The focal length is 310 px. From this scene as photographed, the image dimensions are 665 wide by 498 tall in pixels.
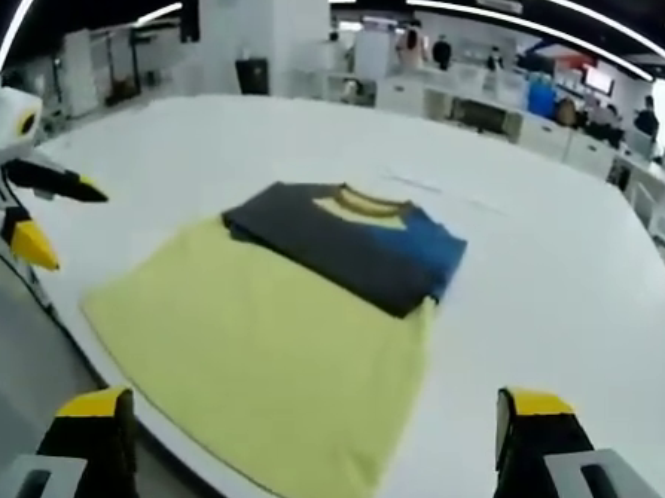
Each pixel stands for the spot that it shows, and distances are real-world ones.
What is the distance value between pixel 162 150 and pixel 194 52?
9.843ft

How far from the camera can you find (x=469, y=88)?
200.2cm

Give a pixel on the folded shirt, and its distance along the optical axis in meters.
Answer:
[350,243], 0.416 meters

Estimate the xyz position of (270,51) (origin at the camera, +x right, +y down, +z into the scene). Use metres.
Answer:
(-0.545, -1.819, 2.442)

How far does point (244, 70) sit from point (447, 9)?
5712 millimetres

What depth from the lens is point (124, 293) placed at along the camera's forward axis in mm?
318

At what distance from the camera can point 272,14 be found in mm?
2227

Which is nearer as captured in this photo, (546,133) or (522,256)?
(522,256)

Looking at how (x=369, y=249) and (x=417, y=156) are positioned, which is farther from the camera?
(x=417, y=156)

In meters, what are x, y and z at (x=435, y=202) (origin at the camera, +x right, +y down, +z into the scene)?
(0.180, -0.081, 0.530)

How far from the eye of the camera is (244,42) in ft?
8.167

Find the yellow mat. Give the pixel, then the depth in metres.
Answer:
[268, 359], 0.270 metres

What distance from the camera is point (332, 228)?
44.3cm

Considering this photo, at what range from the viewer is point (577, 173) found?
80.9 cm

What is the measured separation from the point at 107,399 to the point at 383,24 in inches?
219.20

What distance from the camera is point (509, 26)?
4.692 meters

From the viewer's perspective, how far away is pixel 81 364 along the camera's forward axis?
0.237 meters

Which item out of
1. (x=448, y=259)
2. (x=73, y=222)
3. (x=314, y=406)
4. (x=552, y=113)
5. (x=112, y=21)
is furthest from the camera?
(x=112, y=21)

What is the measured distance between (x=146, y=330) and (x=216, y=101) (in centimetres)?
131.7
